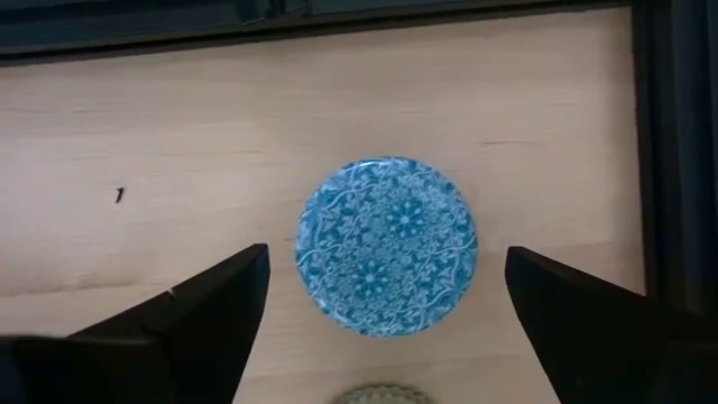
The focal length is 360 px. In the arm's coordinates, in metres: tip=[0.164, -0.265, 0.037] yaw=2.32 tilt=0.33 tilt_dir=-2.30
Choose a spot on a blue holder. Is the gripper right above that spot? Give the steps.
Blue holder: pixel (387, 246)
Going straight down, the gripper lands at: (391, 257)
Error right in the picture ≈ -0.001 m
Error up in the picture ≈ 0.004 m
Picture right, in the arm's axes = (cos(yaw), sin(yaw)) = (cos(2.32), sin(2.32)) = (-0.681, 0.732)
Picture up, in the arm's axes = (-sin(yaw), cos(yaw)) = (-0.732, -0.681)
Move = error right · picture right + error up · picture up = -0.001 · (-0.681, 0.732) + 0.004 · (-0.732, -0.681) = (-0.002, -0.003) m
New position = tip + move = (0.164, -0.265) + (-0.002, -0.003) = (0.162, -0.268) m
Distance to move = √((-0.002)² + (-0.003)²) = 0.004 m
Lined up (within 0.02 m)? 0.004 < 0.02, so yes
